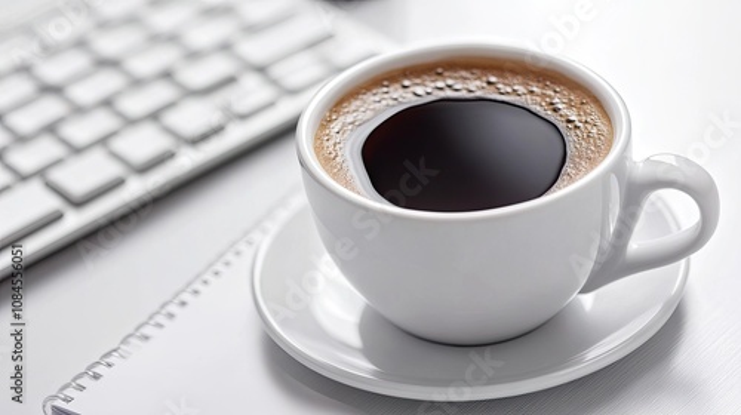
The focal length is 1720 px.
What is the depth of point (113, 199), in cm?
58.7
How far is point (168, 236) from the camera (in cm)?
58.3
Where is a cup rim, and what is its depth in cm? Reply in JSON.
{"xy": [451, 52], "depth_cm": 54.4}
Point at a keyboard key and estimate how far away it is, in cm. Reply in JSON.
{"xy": [282, 40], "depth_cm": 66.6}
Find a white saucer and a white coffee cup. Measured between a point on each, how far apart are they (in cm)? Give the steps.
White saucer: pixel (449, 368), depth ~ 49.2 cm
White coffee cup: pixel (498, 242), depth ~ 46.8 cm
Gap across the image ~ 3.9 cm
Depth gap = 49.2 - 46.8 = 2.4 cm
Straight-line distance = sqrt(gap across the image**2 + depth gap**2) = sqrt(3.9**2 + 2.4**2) = 4.6 cm
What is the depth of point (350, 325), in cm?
51.5
